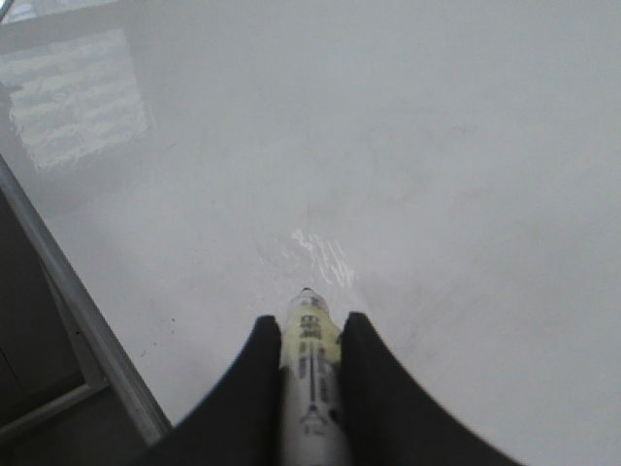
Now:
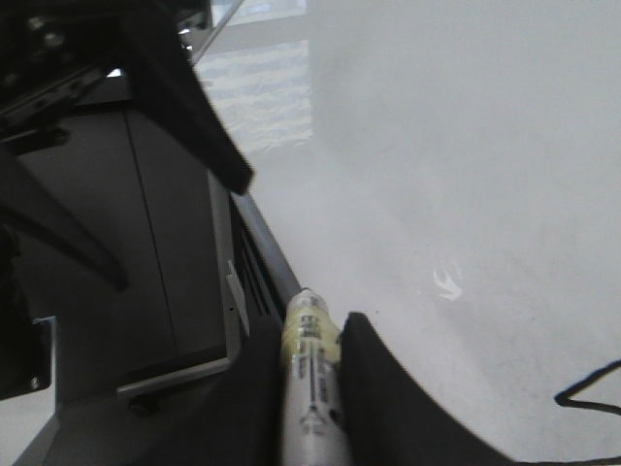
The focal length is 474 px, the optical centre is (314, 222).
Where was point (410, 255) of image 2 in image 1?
[200, 250]
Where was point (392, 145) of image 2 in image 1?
[173, 138]
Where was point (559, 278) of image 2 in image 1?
[323, 249]
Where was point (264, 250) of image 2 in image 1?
[56, 272]
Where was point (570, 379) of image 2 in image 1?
hidden
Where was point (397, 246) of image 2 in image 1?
[187, 243]
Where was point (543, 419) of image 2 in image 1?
hidden
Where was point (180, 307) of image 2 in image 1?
[16, 343]
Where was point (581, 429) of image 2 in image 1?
hidden
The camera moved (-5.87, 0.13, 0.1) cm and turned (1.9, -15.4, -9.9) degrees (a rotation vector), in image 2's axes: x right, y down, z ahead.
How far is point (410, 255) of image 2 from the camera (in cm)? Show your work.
In image 1: (200, 250)
Lens distortion: small
With the camera's turn undone = (200, 250) rotated by (-1.9, 15.4, 9.9) degrees = (324, 256)
Parallax in x = 324 - 410 = -86 px
Pixels from centre = 324 - 314 = 10 px
Depth = (focal length * move right - pixels from centre * move ahead) / parallax = (474 * (-5.87) - 10 * 0.1) / (-86) = (-2782.38 - 1) / (-86) = -2783.38 / (-86) = 32.4 cm
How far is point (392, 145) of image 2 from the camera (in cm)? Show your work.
In image 1: (173, 138)
Lens distortion: small
With the camera's turn undone = (173, 138) rotated by (-1.9, 15.4, 9.9) degrees = (318, 146)
Parallax in x = 318 - 392 = -74 px
Pixels from centre = 318 - 314 = 4 px
Depth = (focal length * move right - pixels from centre * move ahead) / parallax = (474 * (-5.87) - 4 * 0.1) / (-74) = (-2782.38 - 0.4) / (-74) = -2782.78 / (-74) = 37.6 cm
